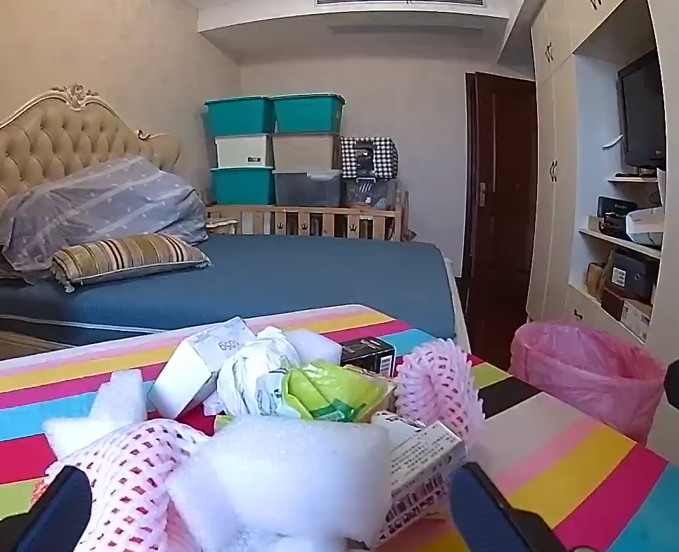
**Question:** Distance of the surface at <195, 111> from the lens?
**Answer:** Roughly 3.60m

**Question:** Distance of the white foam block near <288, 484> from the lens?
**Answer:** Roughly 0.17m

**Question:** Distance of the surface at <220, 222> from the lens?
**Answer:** Roughly 3.65m

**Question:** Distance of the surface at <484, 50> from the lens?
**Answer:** Roughly 3.84m

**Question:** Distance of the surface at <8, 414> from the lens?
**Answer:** Roughly 0.31m

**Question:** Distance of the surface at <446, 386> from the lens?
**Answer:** Roughly 0.31m

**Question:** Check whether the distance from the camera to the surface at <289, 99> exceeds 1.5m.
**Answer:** Yes

